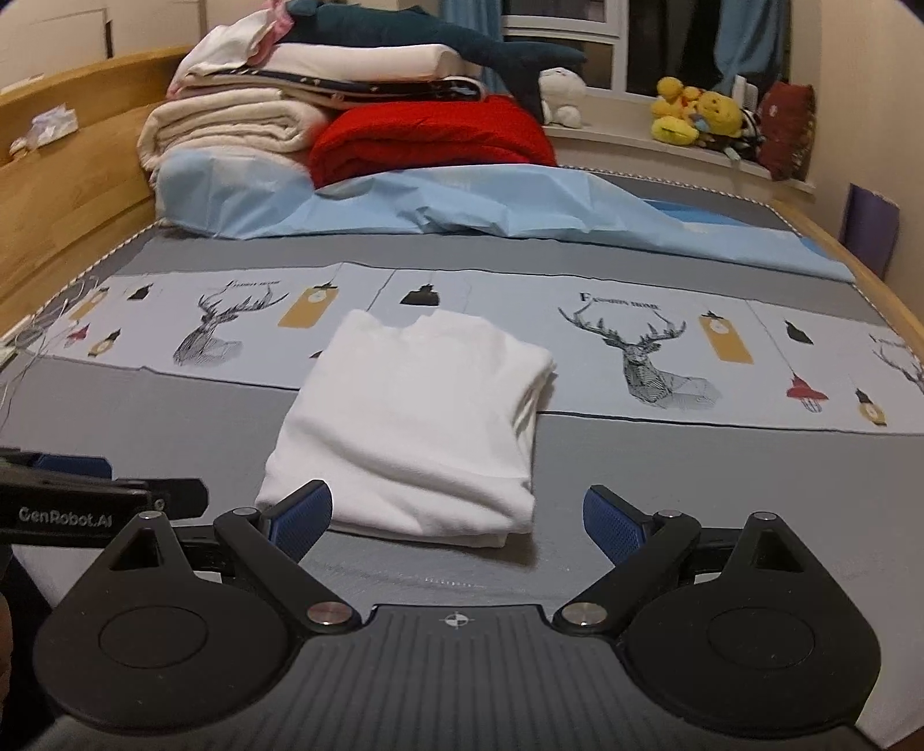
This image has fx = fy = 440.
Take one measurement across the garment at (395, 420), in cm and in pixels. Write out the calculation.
Actual size ≈ 23.1 cm
Edges: (291, 407), (533, 439)
Apparent size = √((533 − 291)² + (439 − 407)²) = 244 px
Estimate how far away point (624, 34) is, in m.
1.513
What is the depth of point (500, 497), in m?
0.291
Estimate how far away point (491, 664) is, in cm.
4.7
